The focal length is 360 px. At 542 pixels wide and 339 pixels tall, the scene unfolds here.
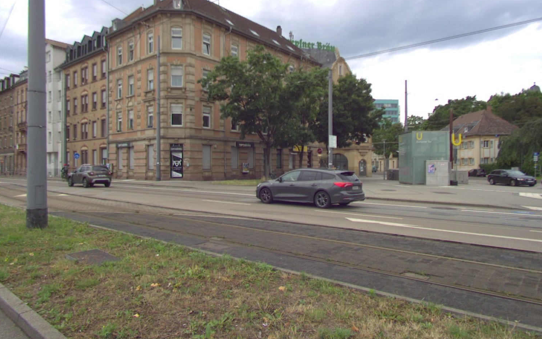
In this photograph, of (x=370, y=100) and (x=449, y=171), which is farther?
(x=370, y=100)

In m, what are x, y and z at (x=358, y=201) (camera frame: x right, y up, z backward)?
(2.96, -1.06, -12.36)

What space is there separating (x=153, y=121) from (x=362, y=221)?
92.3 feet

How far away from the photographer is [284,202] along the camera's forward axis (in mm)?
14373

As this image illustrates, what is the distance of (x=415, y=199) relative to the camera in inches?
656

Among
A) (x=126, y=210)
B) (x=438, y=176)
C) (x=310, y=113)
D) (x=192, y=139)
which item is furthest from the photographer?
(x=310, y=113)

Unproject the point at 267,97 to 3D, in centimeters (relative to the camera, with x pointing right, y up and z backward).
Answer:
(-35, 582, -3003)

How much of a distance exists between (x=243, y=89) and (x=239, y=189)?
280 inches

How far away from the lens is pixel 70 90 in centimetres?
4581

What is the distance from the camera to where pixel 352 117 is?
38391 mm

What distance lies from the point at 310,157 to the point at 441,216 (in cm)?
3885

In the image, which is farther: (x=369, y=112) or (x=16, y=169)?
(x=16, y=169)

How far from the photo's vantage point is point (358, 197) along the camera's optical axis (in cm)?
1236

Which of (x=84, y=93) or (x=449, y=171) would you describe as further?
(x=84, y=93)

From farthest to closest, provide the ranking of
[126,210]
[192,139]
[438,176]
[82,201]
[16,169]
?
1. [16,169]
2. [192,139]
3. [438,176]
4. [82,201]
5. [126,210]

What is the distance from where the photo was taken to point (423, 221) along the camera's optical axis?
1036 centimetres

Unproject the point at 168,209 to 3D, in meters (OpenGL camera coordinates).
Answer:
(-3.61, -1.35, -12.64)

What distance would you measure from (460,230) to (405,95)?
44273 millimetres

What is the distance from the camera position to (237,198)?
58.5ft

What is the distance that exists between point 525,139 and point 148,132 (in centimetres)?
5749

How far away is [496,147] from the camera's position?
69.3m

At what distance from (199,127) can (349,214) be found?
82.2 ft

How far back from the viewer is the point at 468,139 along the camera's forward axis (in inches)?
2803
